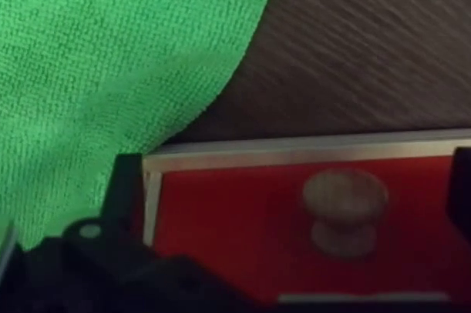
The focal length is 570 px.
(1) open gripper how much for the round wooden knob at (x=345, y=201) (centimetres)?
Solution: 2.3 centimetres
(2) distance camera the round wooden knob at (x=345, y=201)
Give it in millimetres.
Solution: 177 millimetres
